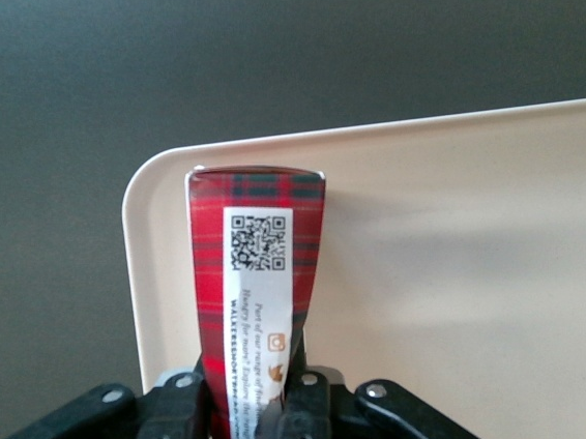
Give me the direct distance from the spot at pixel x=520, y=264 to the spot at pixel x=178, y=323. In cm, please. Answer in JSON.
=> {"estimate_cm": 19.4}
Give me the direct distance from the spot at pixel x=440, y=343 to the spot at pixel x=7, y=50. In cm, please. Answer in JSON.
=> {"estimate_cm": 29.9}
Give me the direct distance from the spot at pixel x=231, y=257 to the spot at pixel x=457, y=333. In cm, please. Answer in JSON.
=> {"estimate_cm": 16.9}
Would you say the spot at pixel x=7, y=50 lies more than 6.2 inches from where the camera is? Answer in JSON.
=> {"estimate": true}
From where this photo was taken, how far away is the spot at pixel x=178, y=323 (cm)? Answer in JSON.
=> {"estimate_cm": 22.4}
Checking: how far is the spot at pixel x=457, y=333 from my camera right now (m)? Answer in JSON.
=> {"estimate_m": 0.226}
